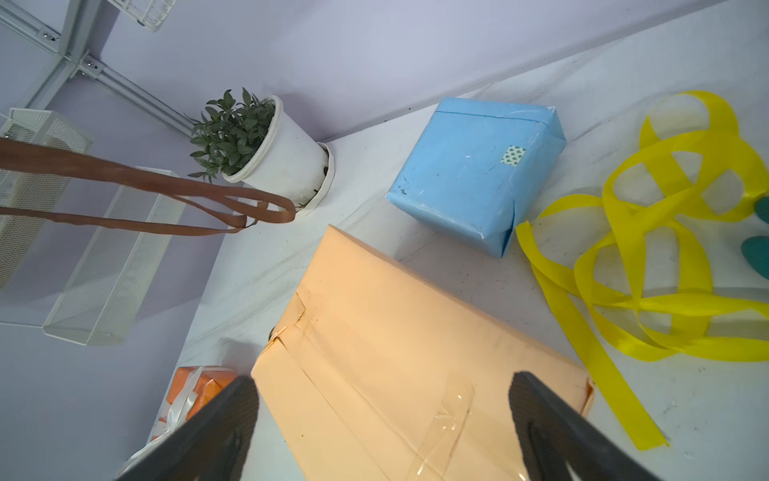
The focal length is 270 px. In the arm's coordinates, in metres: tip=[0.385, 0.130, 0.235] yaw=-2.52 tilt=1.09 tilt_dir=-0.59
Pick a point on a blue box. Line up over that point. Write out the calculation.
Blue box: at (474, 174)
Where the gripper would land: (464, 394)
Gap right in the picture ≈ 0.022 m
Gap up in the picture ≈ 0.181 m
Picture right, in the arm's axes = (cos(yaw), sin(yaw)) = (cos(-2.52), sin(-2.52)) = (-0.813, -0.582)
Picture up, in the arm's axes = (-sin(yaw), cos(yaw)) = (0.582, -0.813)
Move = gap right · picture right + gap up · picture up = 0.022 · (-0.813, -0.582) + 0.181 · (0.582, -0.813) = (0.087, -0.160) m
Goal = tip + move = (0.385, 0.130) + (0.087, -0.160) = (0.472, -0.030) m
Distance to move = √(0.087² + (-0.160)²) = 0.182 m
Lined up already (within 0.02 m)? 0.182 ≥ 0.02, so no
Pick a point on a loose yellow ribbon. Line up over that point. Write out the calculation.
Loose yellow ribbon: at (631, 240)
Where the gripper would land: (464, 394)
Gap right in the picture ≈ 0.125 m
Gap up in the picture ≈ 0.107 m
Picture right, in the arm's axes = (cos(yaw), sin(yaw)) = (cos(-2.52), sin(-2.52)) = (-0.813, -0.582)
Picture up, in the arm's axes = (-sin(yaw), cos(yaw)) = (0.582, -0.813)
Move = gap right · picture right + gap up · picture up = 0.125 · (-0.813, -0.582) + 0.107 · (0.582, -0.813) = (-0.039, -0.160) m
Goal = tip + move = (0.385, 0.130) + (-0.039, -0.160) = (0.346, -0.030) m
Distance to move = √((-0.039)² + (-0.160)²) = 0.165 m
Lined up already (within 0.02 m)? 0.165 ≥ 0.02, so no
